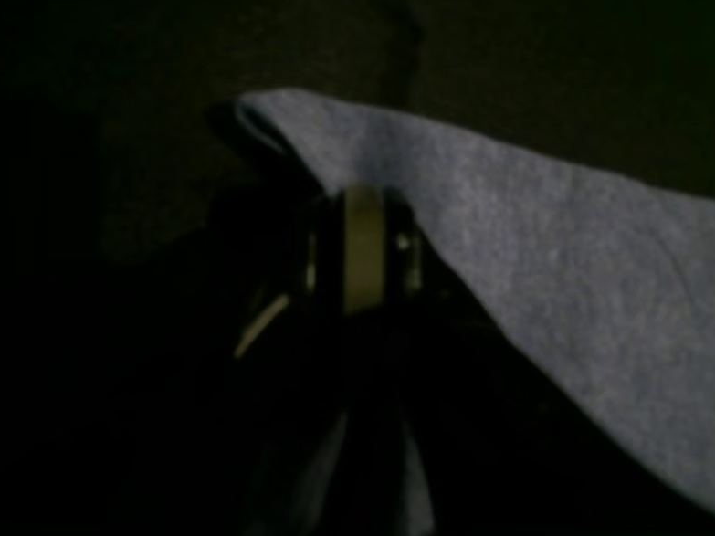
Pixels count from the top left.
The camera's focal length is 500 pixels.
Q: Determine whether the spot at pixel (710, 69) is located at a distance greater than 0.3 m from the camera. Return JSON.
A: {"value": false}
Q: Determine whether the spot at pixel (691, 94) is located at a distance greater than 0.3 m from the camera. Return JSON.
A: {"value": false}
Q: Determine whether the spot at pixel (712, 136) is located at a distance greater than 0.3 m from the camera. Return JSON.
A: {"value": false}
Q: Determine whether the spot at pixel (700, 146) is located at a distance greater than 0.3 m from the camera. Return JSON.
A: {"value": false}
